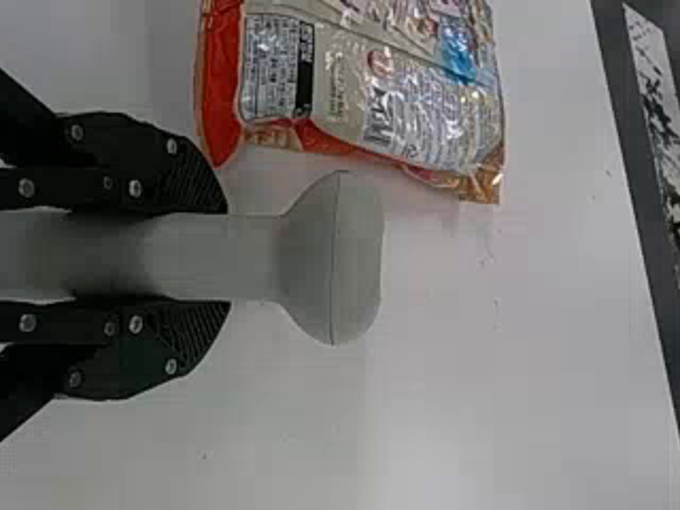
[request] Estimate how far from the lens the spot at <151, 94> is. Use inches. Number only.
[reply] 9.7
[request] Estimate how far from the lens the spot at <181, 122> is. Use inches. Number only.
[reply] 9.9
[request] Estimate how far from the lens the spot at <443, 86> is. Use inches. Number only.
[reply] 11.2
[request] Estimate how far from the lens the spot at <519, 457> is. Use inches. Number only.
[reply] 11.9
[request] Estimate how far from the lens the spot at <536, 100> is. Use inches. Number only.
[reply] 16.4
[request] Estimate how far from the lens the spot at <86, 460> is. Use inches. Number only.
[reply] 7.8
